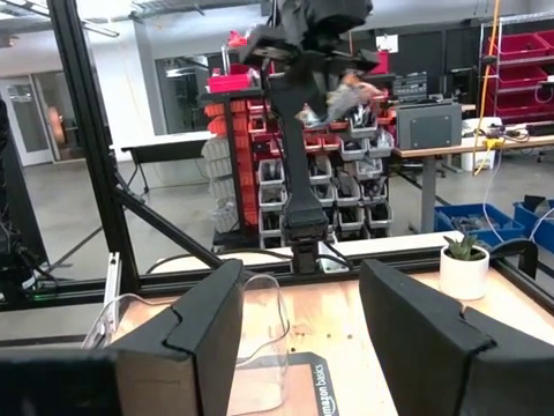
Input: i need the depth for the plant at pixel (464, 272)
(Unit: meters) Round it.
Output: Maybe 0.63 m.
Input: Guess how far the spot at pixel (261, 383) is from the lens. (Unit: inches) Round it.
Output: Around 20 in.
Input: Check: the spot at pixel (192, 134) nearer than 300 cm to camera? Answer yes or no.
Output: No
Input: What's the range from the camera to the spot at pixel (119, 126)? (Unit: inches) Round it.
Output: 197 in from the camera.
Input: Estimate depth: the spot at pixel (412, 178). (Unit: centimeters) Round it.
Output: 397 cm or so.
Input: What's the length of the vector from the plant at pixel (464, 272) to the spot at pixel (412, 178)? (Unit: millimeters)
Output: Around 3545 mm, point to point.
